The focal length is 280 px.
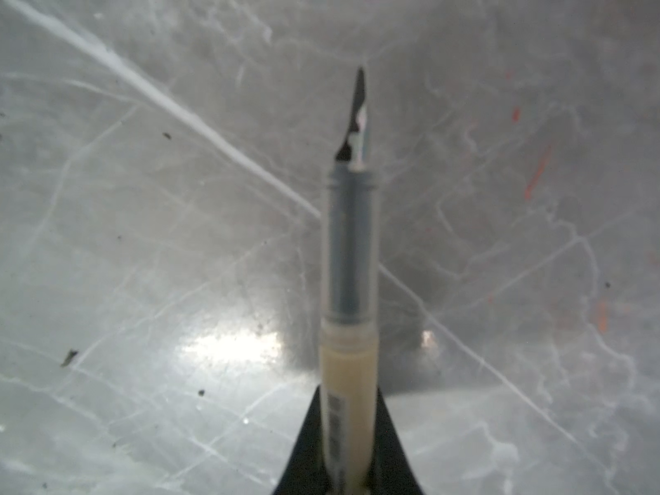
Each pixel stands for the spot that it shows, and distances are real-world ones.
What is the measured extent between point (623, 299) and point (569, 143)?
0.173 ft

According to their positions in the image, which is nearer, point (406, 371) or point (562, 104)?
point (562, 104)

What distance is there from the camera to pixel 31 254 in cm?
9.1

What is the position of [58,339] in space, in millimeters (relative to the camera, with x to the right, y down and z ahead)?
(-91, 29, 100)

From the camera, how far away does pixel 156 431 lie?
0.110 m

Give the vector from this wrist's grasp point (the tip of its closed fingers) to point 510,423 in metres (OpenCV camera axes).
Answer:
(0.062, 0.013, 0.005)

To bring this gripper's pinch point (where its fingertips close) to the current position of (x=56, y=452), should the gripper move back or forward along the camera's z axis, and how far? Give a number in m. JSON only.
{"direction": "forward", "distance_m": 0.020}

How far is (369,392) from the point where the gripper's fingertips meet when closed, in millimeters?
26

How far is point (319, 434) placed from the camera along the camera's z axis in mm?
71

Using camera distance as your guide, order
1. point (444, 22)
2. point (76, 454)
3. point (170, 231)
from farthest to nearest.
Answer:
point (76, 454) > point (170, 231) > point (444, 22)

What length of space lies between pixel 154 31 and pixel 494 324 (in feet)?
0.409

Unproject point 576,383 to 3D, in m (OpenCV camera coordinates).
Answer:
(0.087, 0.045, 0.095)

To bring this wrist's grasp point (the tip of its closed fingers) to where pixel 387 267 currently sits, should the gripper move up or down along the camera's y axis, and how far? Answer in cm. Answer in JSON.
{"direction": "up", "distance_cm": 4.2}

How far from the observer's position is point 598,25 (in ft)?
0.210

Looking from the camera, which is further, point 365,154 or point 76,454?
point 76,454

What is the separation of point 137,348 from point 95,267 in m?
0.029

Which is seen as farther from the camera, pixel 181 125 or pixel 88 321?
pixel 88 321

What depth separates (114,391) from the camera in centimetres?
10.6

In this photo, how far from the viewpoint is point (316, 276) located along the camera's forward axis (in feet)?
0.287

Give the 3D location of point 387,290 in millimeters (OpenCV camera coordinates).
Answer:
(19, 12, 87)

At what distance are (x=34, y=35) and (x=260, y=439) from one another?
133 millimetres

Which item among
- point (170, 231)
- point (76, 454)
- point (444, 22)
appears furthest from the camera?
point (76, 454)

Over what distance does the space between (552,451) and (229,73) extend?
16.4cm

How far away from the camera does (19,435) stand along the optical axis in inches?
4.49

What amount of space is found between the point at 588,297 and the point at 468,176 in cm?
5.6

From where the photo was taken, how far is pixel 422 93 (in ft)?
0.232

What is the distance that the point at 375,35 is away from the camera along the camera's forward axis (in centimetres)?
6.8
